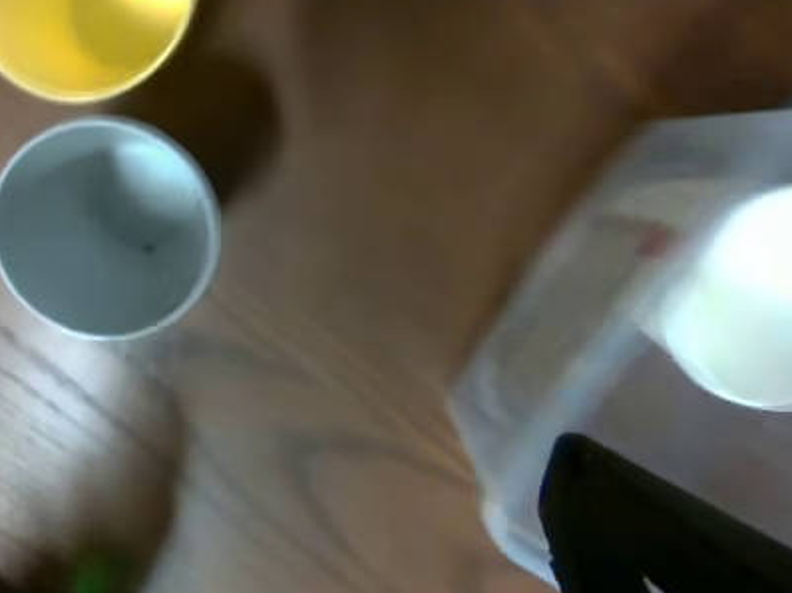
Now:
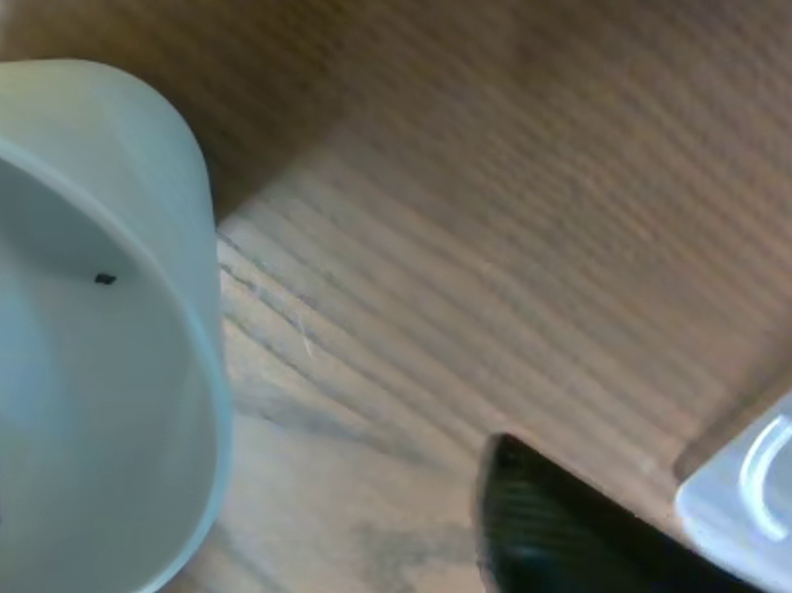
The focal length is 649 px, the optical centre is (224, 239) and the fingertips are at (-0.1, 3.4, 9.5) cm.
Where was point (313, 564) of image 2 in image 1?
[249, 456]
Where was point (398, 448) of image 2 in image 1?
[295, 371]
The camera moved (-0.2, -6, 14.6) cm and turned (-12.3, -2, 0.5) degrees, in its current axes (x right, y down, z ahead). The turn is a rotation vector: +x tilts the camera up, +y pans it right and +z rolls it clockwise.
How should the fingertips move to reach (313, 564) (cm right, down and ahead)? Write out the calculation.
Match in image 1: (249, 456)
Lens distortion: small
Corrected for the turn = (249, 456) rotated by (12.3, 2, -0.5) degrees = (271, 309)
Shift in y = 309 − 564 = -255 px
Pixels from centre = 309 − 239 = 70 px
Depth = (focal length × move down − pixels from centre × move ahead) ÷ shift = (649 × (-6) − 70 × 14.6) ÷ (-255) = (-3894 − 1022) ÷ (-255) = -4916 ÷ (-255) = 19.3 cm
Right of the camera = (x − centre x) × depth ÷ focal length = (313 − 224) × 19.3 ÷ 649 = 2.6 cm
Down from the camera = (y − centre y) × depth ÷ focal length = (564 − 239) × 19.3 ÷ 649 = 9.7 cm
Offset = (right, down, depth) − fingertips = (2.6, 9.7, 19.3) − (-0.1, 3.4, 9.5) = (2.7, 6.3, 9.8) cm
If I closed now, would that point be between the fingertips? no
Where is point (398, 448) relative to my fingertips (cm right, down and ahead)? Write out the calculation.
Match in image 1: (295, 371)
Lens distortion: small
Corrected for the turn = (295, 371) rotated by (12.3, 2, -0.5) degrees = (317, 229)
Shift in y = 229 − 448 = -219 px
Pixels from centre = 229 − 239 = -10 px
Depth = (focal length × move down − pixels from centre × move ahead) ÷ shift = (649 × (-6) − (-10) × 14.6) ÷ (-219) = (-3894 − (-146)) ÷ (-219) = -3748 ÷ (-219) = 17.1 cm
Right of the camera = (x − centre x) × depth ÷ focal length = (398 − 224) × 17.1 ÷ 649 = 4.6 cm
Down from the camera = (y − centre y) × depth ÷ focal length = (448 − 239) × 17.1 ÷ 649 = 5.5 cm
Offset = (right, down, depth) − fingertips = (4.6, 5.5, 17.1) − (-0.1, 3.4, 9.5) = (4.7, 2.1, 7.6) cm
If I closed now, would that point be between the fingertips? no
